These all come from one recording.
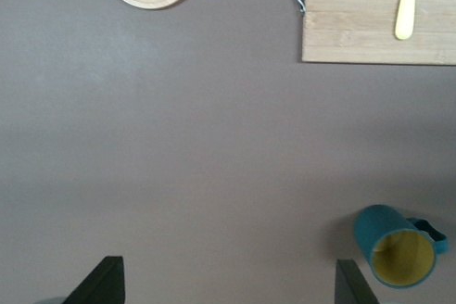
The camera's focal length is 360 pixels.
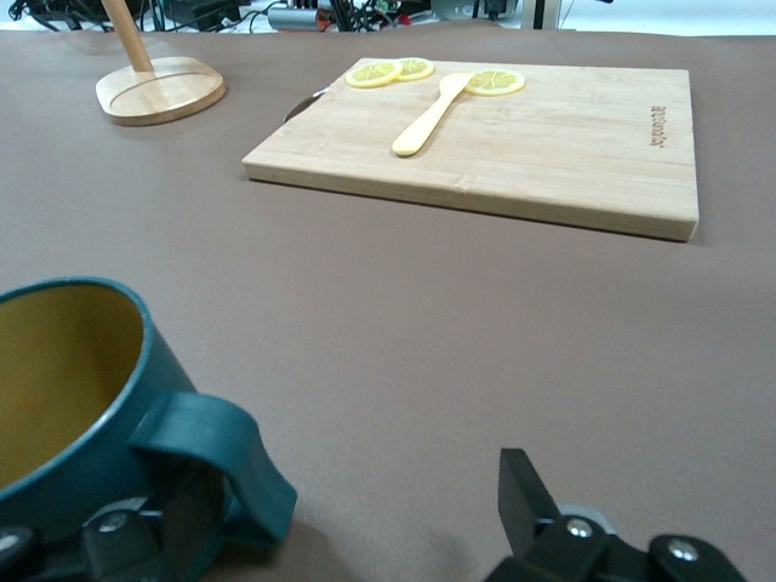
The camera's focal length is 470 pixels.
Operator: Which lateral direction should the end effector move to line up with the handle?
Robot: Left.
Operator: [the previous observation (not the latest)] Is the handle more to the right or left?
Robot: Right.
